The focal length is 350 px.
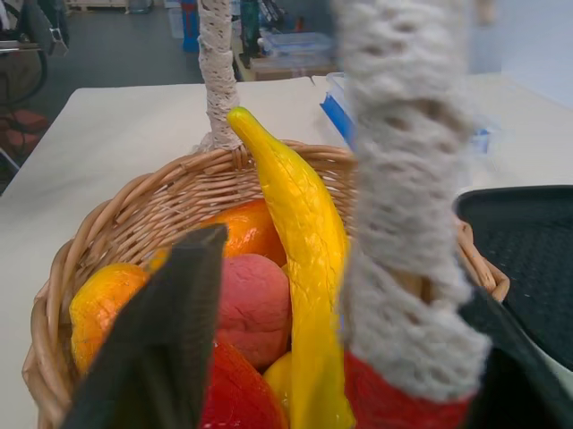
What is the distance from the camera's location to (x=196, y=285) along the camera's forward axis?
71mm

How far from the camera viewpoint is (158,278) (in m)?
0.071

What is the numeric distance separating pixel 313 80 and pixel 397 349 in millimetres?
665

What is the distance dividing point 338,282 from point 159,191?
12.6 cm

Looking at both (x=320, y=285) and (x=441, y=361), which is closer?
(x=441, y=361)

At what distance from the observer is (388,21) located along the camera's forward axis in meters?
0.052

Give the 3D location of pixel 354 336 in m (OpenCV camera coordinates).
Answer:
(0.014, 0.023, 0.065)

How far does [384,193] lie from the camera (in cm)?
5.5

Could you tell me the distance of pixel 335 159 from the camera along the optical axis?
0.239 meters

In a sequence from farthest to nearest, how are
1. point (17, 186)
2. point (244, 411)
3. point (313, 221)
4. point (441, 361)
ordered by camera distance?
point (17, 186) → point (313, 221) → point (244, 411) → point (441, 361)

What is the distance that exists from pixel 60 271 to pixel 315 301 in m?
0.112

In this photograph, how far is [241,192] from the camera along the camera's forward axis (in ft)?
0.788

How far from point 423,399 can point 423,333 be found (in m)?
0.013

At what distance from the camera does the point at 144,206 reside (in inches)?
8.20

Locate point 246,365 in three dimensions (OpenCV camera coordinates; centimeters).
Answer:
(-1.4, 6.0, 14.0)

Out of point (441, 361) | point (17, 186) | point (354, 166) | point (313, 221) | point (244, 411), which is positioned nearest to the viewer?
point (441, 361)

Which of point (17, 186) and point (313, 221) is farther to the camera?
point (17, 186)

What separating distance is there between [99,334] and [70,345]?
0.024 meters

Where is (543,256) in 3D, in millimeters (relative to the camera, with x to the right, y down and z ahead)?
(209, 34, 279)

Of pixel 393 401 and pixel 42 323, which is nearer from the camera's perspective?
pixel 393 401

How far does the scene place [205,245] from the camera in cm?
8.4

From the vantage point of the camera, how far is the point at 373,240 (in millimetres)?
60

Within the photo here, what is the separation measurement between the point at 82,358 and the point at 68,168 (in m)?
0.362
